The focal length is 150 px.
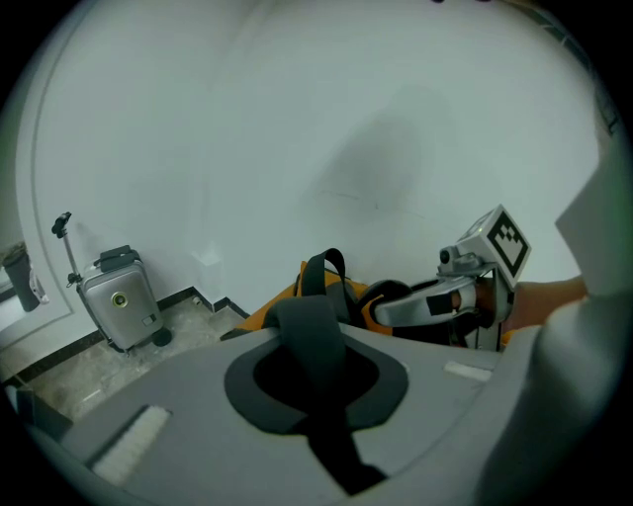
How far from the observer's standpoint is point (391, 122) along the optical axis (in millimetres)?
375

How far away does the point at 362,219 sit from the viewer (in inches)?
19.93

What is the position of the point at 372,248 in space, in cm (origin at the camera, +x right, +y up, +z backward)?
(20.4, 0.9, -51.8)

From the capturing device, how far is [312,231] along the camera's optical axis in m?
0.59

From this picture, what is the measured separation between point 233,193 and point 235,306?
0.81m

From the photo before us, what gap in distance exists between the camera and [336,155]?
477 millimetres

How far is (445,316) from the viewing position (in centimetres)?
9.9

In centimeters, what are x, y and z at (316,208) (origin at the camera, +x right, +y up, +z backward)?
(0.4, 16.6, -56.1)

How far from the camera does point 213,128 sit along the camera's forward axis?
65.3 centimetres

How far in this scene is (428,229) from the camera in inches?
16.74

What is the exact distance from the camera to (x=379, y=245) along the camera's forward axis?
50.6 centimetres

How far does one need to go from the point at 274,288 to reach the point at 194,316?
0.73 meters

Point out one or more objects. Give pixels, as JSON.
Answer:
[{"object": "black strap", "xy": [310, 316]}, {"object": "suitcase", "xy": [119, 300]}]

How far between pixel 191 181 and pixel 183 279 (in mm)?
700

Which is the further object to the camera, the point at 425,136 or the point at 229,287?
the point at 229,287

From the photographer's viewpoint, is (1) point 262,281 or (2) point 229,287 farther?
(2) point 229,287

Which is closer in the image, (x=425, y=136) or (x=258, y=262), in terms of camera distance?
(x=425, y=136)

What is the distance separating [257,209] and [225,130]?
1.753 feet
